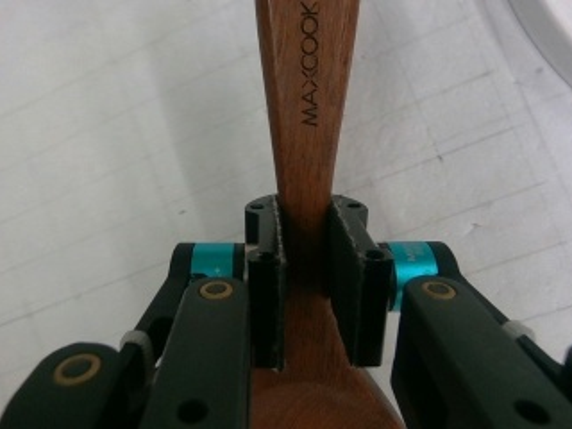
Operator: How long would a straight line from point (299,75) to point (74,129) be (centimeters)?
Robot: 10.9 cm
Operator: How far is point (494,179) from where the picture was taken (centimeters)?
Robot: 12.8 cm
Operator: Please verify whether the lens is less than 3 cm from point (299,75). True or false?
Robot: false
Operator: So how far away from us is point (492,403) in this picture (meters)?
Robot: 0.048 m
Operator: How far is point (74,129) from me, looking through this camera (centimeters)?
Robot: 14.6 cm
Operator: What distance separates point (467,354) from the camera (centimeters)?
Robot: 5.6 cm
